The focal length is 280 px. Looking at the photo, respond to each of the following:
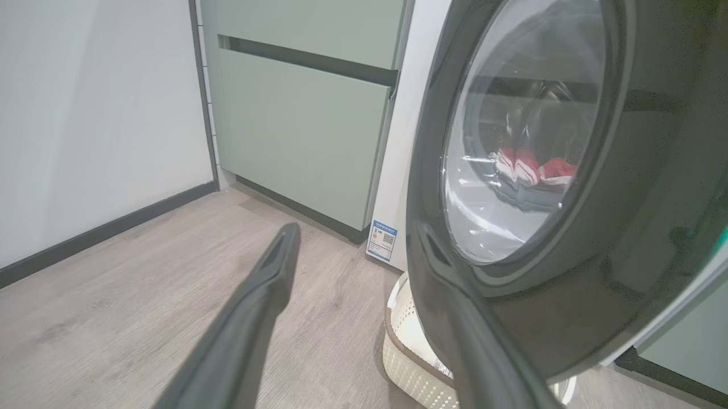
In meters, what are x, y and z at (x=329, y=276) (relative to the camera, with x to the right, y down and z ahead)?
(-0.096, 0.168, 0.766)

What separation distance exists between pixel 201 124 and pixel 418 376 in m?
0.926

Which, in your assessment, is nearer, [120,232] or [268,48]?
[268,48]

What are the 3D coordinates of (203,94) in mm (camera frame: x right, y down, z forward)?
(-488, -370, 835)

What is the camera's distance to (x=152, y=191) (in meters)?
0.833

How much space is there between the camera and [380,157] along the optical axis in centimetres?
65.7

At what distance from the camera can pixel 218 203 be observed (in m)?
0.980

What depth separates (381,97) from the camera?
1.939 feet

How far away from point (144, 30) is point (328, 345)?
0.862 metres

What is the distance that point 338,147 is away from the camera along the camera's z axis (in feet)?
2.312

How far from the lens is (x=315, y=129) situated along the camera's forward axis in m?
0.715

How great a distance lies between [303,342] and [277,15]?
736 mm

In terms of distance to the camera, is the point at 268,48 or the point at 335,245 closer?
the point at 268,48

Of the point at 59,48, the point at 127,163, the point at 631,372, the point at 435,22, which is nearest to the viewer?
the point at 435,22

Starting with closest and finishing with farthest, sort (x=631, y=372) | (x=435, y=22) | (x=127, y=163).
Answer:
(x=435, y=22), (x=631, y=372), (x=127, y=163)

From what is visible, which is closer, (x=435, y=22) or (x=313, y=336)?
(x=435, y=22)

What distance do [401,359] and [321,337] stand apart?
223 mm

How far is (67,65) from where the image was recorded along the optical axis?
55.5cm

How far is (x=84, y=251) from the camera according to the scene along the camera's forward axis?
2.376 feet

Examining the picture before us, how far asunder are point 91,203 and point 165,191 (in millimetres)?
194

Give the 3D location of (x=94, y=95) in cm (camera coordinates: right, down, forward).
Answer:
(-63.0, -28.1, 61.9)

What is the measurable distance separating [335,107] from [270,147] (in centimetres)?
27.5

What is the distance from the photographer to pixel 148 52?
2.206 ft
